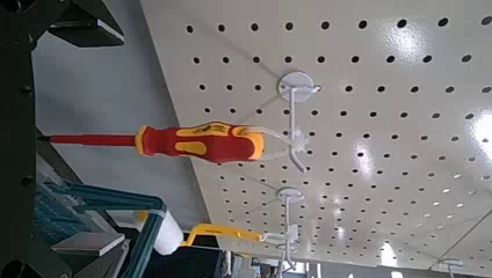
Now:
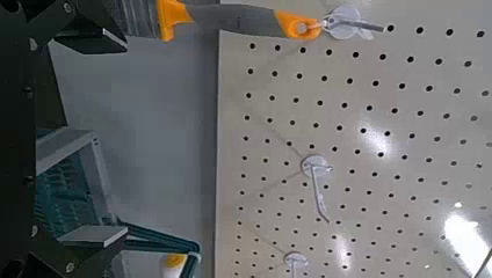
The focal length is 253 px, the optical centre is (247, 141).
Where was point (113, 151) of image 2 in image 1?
[57, 97]
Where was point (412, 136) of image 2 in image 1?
[443, 22]
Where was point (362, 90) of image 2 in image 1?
out of view
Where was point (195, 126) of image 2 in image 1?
[136, 53]
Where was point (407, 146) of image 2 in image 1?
[433, 40]
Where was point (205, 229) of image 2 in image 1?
[189, 170]
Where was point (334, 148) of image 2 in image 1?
[321, 59]
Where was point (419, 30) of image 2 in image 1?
out of view
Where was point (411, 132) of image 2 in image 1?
[442, 16]
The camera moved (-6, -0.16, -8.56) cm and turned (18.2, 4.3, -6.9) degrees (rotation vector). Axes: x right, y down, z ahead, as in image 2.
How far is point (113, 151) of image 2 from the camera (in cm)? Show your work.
Match in image 1: (57, 97)
Lens distortion: small
Corrected for the turn = (57, 97) rotated by (-18.2, -4.3, 6.9) degrees = (32, 153)
Parallax in x = 32 - 113 = -81 px
Pixels from centre = 32 - 247 = -215 px
Depth = (focal length * move right - pixels from centre * move ahead) / parallax = (253 * (-6) - (-215) * (-8.56)) / (-81) = (-1518 - 1840.4) / (-81) = -3358.4 / (-81) = 41.5 cm
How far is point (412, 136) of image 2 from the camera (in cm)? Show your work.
Match in image 1: (443, 22)
Lens distortion: small
Corrected for the turn = (443, 22) rotated by (-18.2, -4.3, 6.9) degrees = (408, 133)
Parallax in x = 408 - 412 = -4 px, too small to triangulate
Estimated depth ≈ 30.2 cm
